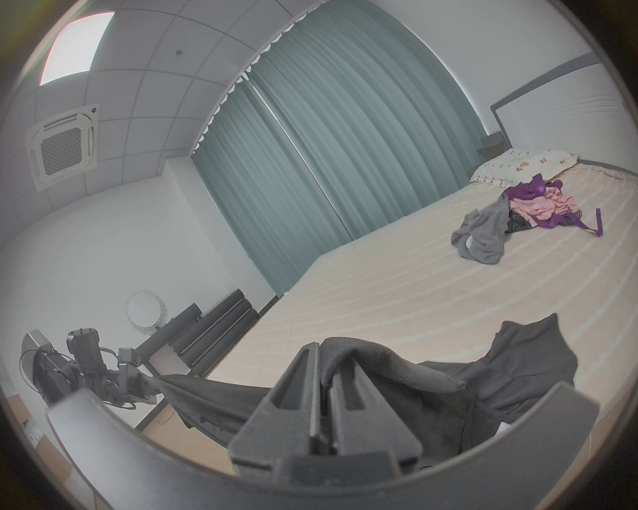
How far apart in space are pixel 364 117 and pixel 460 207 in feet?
3.905

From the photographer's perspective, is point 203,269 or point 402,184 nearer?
point 402,184

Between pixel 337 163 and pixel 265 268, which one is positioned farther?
pixel 265 268

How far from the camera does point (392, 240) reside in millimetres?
987

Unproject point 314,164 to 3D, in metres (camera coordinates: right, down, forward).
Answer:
(-0.042, -0.945, 1.670)

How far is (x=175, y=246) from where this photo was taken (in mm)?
2053

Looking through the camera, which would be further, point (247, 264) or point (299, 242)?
point (247, 264)

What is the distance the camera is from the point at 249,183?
207.5 cm

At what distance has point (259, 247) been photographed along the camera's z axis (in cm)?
249.3

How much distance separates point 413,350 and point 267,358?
1.703 feet

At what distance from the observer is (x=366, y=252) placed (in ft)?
3.481

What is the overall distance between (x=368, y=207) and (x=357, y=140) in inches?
26.15

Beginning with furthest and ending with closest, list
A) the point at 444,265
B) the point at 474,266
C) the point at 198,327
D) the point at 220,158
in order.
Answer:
the point at 220,158 > the point at 198,327 > the point at 444,265 > the point at 474,266

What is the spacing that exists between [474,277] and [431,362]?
268mm

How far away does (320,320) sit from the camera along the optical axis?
0.644m

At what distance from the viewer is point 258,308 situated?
2.498 meters

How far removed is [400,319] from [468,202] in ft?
2.796

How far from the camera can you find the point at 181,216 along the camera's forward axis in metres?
2.197

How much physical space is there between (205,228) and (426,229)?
8.695 ft

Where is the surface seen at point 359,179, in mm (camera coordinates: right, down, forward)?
(396, -742, 1576)

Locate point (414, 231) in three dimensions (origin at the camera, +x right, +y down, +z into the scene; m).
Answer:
(0.545, -0.135, 0.903)

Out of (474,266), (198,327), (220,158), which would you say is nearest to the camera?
(474,266)

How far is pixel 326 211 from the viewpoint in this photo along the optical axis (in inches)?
72.78
